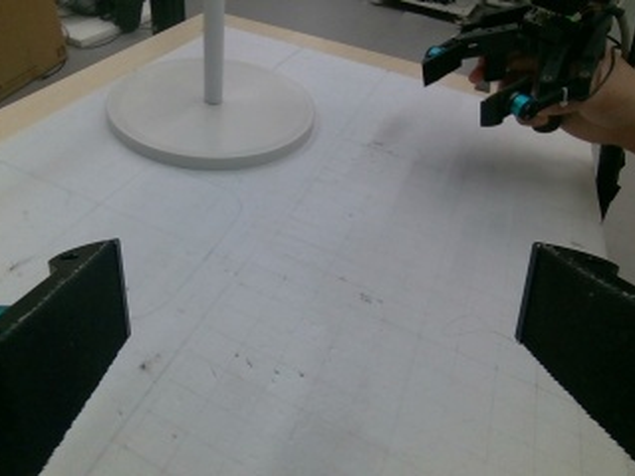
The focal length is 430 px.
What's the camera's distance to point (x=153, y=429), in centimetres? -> Approx. 21.0 centimetres
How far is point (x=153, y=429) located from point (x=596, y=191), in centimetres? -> Approx. 44.7 centimetres
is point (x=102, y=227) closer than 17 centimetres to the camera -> Nope
